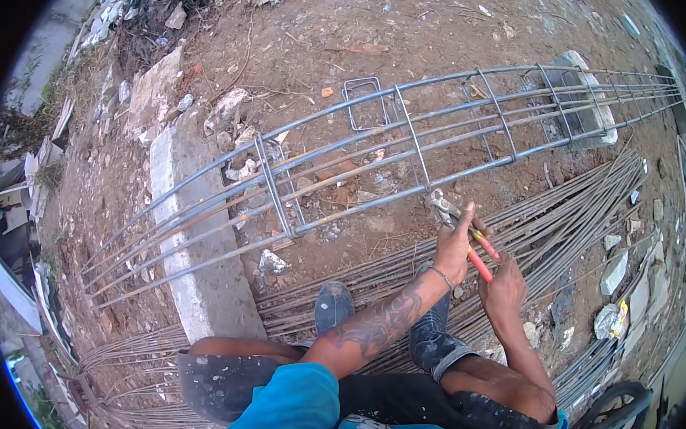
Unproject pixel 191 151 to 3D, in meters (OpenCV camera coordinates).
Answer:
(-0.375, -0.158, 0.503)

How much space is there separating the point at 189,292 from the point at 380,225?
0.477 metres

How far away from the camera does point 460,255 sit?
31.2cm

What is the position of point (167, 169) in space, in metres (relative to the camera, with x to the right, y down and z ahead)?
(-0.393, -0.104, 0.434)

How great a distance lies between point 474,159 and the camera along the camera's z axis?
0.570 m

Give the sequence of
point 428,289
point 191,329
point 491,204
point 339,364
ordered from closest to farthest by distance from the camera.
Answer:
point 339,364 → point 428,289 → point 191,329 → point 491,204

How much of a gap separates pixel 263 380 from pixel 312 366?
2.58 inches

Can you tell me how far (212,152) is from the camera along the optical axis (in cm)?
59.6

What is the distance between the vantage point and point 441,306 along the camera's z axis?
49.7 centimetres

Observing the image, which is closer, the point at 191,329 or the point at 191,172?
the point at 191,329

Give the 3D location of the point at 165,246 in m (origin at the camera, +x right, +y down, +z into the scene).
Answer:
(-0.396, 0.065, 0.431)

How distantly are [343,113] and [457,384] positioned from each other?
0.630 m

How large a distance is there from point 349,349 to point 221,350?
6.57 inches

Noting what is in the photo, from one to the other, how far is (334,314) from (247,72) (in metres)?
0.755

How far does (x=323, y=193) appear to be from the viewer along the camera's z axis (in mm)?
613

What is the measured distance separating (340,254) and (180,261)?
38.9 centimetres

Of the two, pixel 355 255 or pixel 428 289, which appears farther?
pixel 355 255

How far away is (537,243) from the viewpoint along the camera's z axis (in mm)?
557

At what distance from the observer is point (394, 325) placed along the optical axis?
0.308m

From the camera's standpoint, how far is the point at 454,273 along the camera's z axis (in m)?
0.314

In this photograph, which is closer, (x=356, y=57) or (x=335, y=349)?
(x=335, y=349)

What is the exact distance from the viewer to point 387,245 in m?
0.600

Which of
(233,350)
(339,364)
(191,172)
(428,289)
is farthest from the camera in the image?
(191,172)
